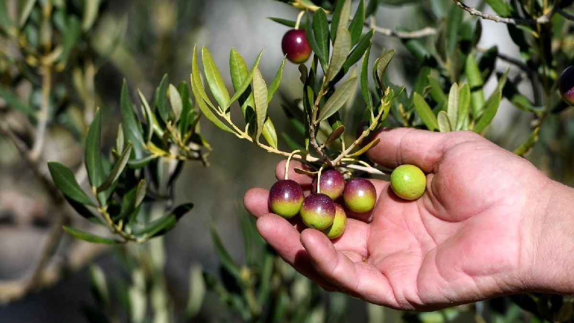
Between the narrow lanceolate leaf at pixel [94, 151] and the purple olive at pixel [286, 197], the distance is 11 cm.
The real width of the green olive at pixel [408, 182] is roughly 2 cm.
The object referred to as the cluster of olives is roughly 6 cm long.
Measured along its longest side, the narrow lanceolate leaf at pixel [94, 151] is about 4 cm.
Width-wise, the purple olive at pixel [286, 197] comes in at 2 cm.
distance from the green olive at pixel [408, 182] to the cluster of olives at pixel [323, 201] is roughly 6 cm
